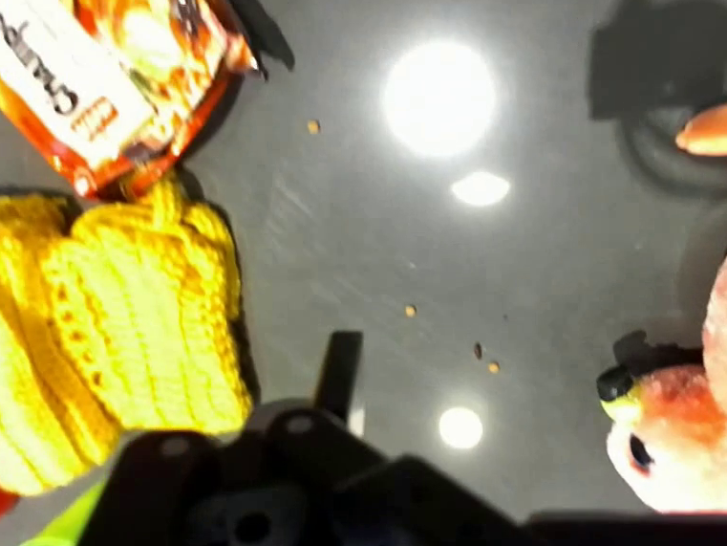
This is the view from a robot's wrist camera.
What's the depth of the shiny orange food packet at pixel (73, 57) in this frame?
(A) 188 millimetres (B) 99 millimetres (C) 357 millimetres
(C)
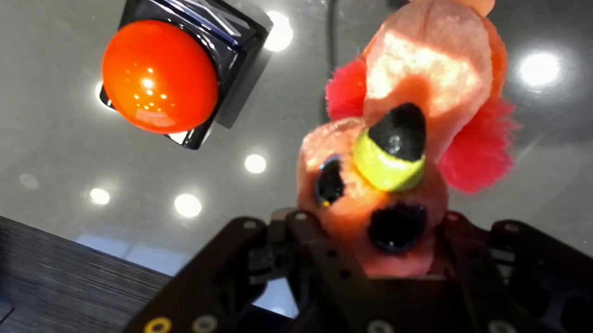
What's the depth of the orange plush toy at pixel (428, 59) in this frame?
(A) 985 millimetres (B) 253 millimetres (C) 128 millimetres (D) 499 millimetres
(C)
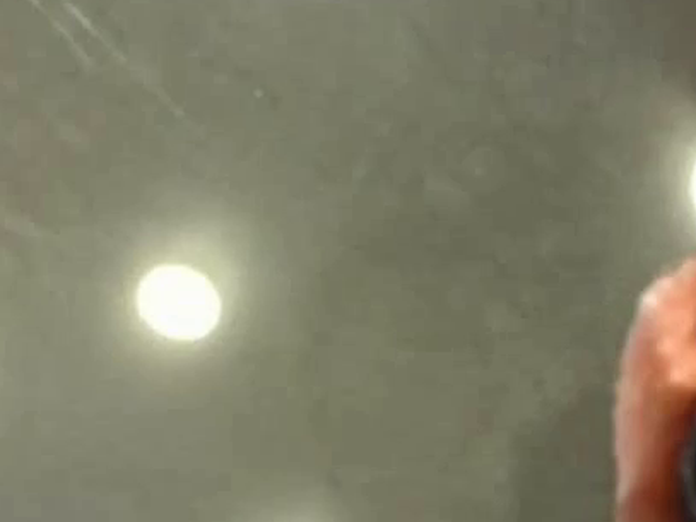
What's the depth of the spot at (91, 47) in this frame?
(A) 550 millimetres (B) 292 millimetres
(B)
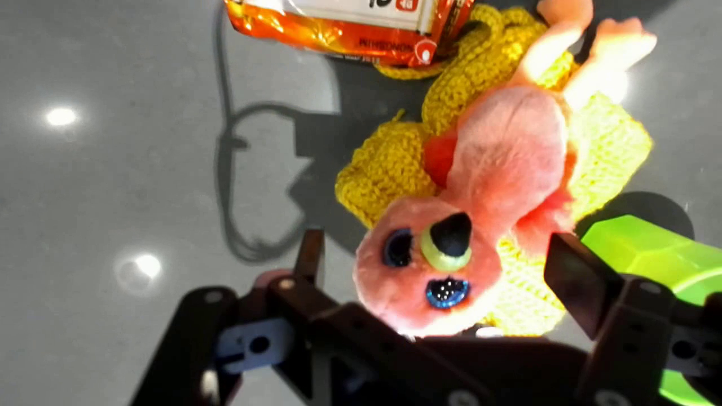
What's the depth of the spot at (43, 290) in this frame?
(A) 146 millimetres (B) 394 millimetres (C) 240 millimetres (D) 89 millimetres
(B)
